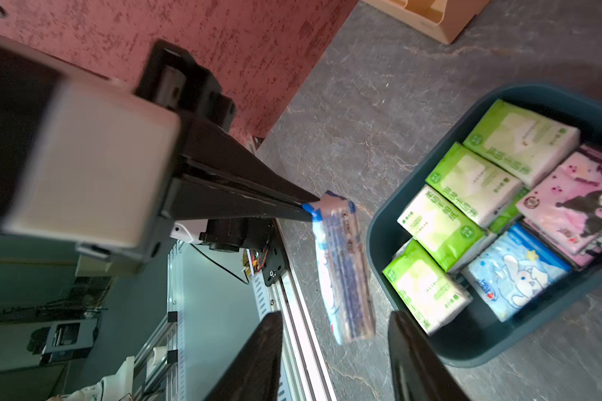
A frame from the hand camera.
Looking at the gripper, is the pink packet at <582, 202> off to its left or its right?
Answer: Right!
How far do I shift left or right to line up with the blue packet at <339, 245>, in centimetres?
Answer: 0.3 centimeters right or so.
Vertically, in the gripper's view, how far is the blue packet at <339, 245> from the jaws' center line, in centimetres?
Answer: Around 0.6 centimeters up, I think.
